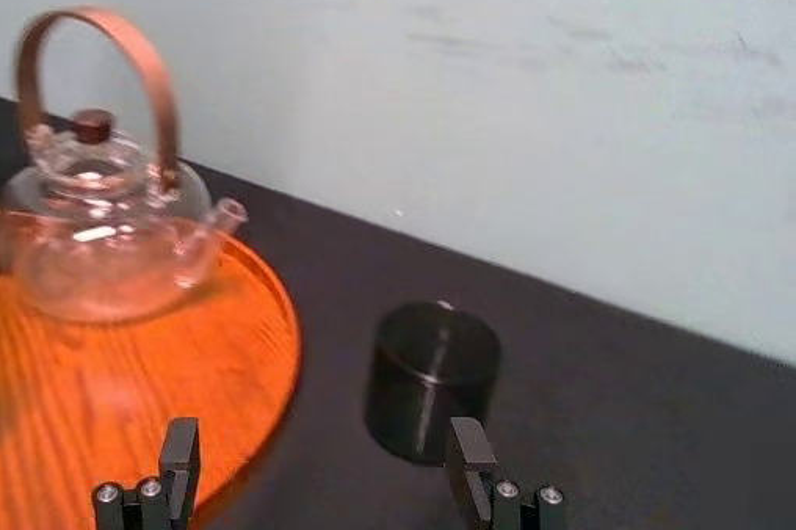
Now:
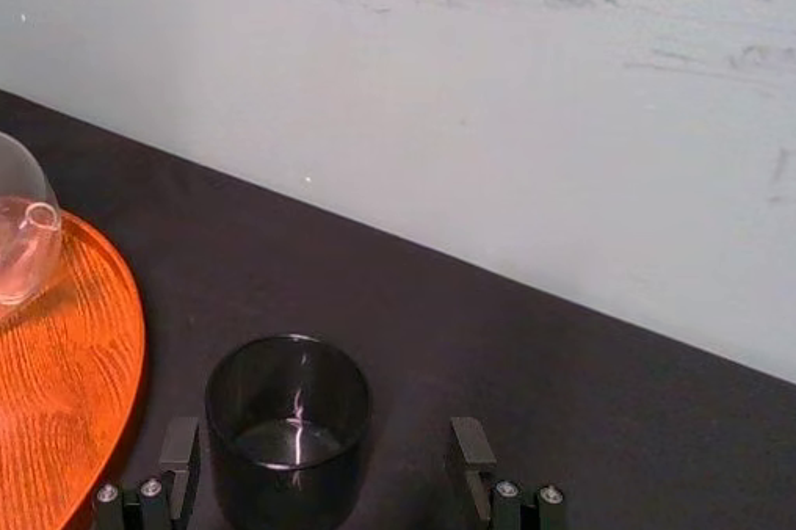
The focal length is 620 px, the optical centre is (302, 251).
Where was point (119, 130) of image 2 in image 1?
[225, 171]
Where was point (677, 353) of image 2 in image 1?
[722, 348]
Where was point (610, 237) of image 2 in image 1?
[661, 254]
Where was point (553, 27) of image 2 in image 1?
[615, 86]
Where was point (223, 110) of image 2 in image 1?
[326, 153]
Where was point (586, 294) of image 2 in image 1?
[641, 304]
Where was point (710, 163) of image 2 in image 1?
[742, 191]
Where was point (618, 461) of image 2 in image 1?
[684, 420]
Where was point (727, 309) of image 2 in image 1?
[761, 313]
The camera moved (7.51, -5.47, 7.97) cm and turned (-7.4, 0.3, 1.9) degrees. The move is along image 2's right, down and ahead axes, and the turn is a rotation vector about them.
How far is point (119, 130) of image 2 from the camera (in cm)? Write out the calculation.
In image 1: (225, 171)
Lens distortion: small
With the camera's turn undone = (225, 171) rotated by (7.4, -0.3, -1.9) degrees = (216, 90)
Disparity in x = 216 − 119 = 97 px
Pixels from centre = 216 − 302 = -86 px
Depth = (focal length × move right − pixels from centre × move ahead) / disparity = (620 × 7.51 − (-86) × 7.97) / 97 = (4656.2 − (-685.42)) / 97 = 5341.62 / 97 = 55.1 cm
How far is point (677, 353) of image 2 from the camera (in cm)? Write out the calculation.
In image 1: (722, 348)
Lens distortion: small
With the camera's turn undone = (722, 348) rotated by (7.4, -0.3, -1.9) degrees = (715, 253)
Disparity in y = 253 − 353 = -100 px
Pixels from centre = 253 − 251 = 2 px
Depth = (focal length × move down − pixels from centre × move ahead) / disparity = (620 × (-5.47) − 2 × 7.97) / (-100) = (-3391.4 − 15.94) / (-100) = -3407.34 / (-100) = 34.1 cm
